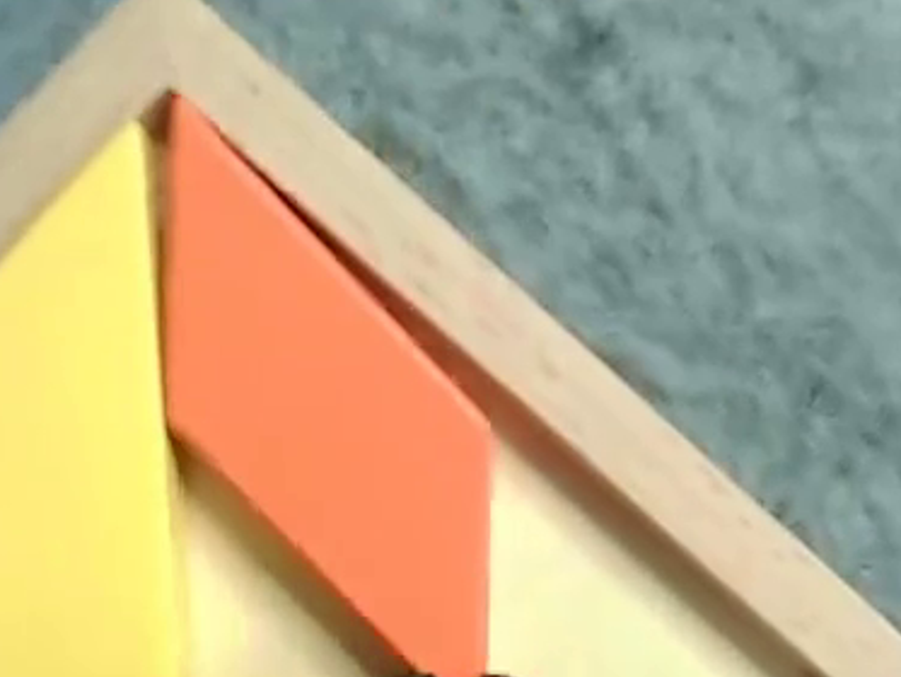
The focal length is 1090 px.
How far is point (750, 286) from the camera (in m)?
0.13
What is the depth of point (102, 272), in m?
0.12
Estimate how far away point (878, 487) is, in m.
0.13
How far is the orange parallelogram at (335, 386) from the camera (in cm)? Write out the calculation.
Physical size: about 2.5 cm
Endpoints: (235, 487), (397, 324)
Size in the image = sqrt((397 - 235)^2 + (487 - 324)^2) = 230 px
Depth = focal length * physical size / size in the image = 1090 * 2.5 / 230 = 11.8 cm
